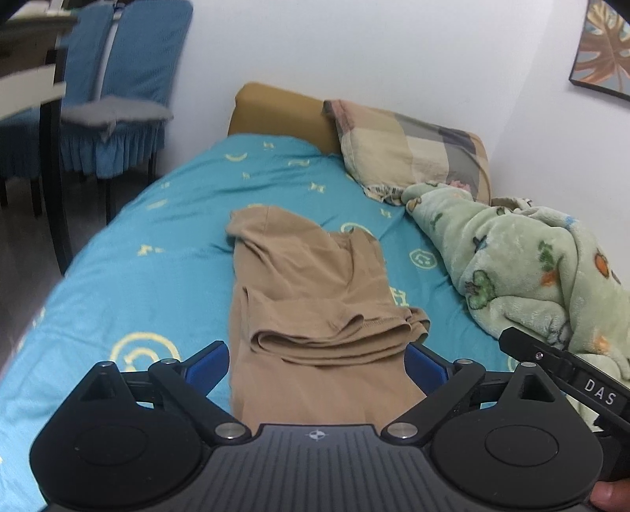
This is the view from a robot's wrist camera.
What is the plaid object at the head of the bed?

A pillow

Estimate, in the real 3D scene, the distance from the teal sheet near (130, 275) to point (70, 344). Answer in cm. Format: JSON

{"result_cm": 11.9}

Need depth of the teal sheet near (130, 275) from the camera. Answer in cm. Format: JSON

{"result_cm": 30.7}

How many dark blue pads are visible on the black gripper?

Two pads

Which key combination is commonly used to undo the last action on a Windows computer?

Ctrl and Z

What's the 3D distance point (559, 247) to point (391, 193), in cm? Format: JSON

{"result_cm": 51.6}

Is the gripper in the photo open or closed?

The gripper is open.

